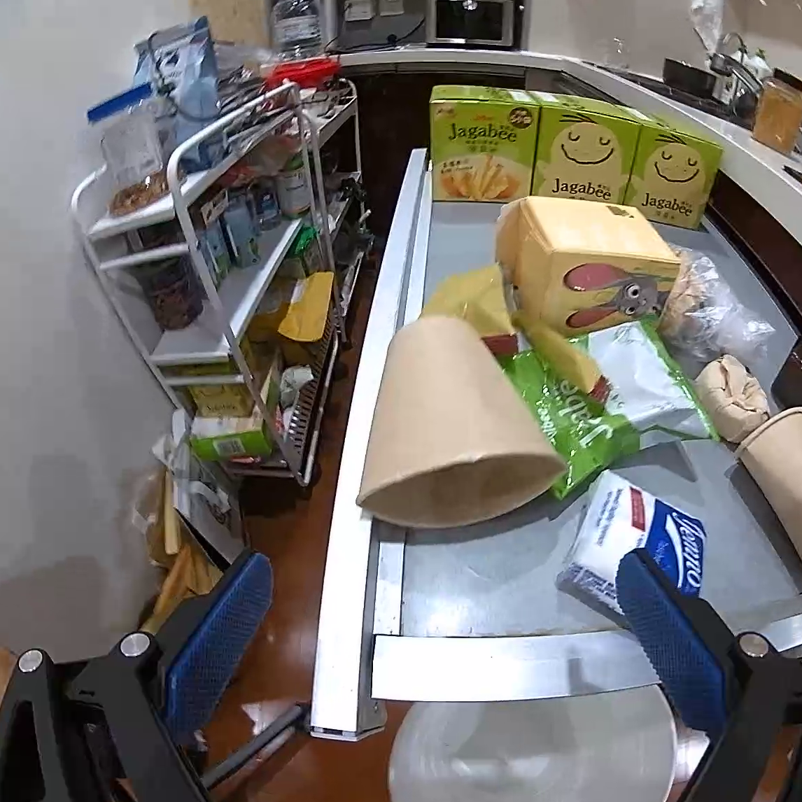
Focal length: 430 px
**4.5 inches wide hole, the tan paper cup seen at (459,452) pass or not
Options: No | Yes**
Yes

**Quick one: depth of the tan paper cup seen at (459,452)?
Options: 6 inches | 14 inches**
6 inches

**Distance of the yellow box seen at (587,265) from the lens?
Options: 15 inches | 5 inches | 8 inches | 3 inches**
8 inches

